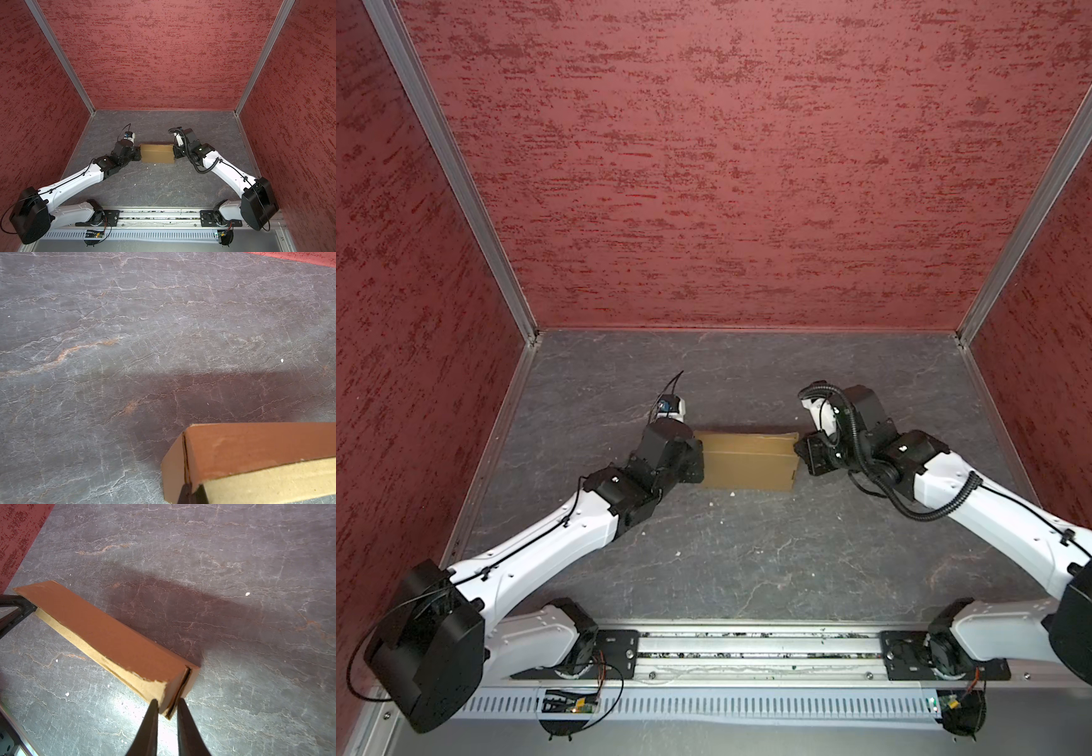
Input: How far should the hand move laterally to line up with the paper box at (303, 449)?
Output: right by 2.7 inches
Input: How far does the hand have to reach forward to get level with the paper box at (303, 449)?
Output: 0.9 inches
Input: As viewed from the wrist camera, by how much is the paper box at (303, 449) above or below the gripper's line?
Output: up by 0.2 inches
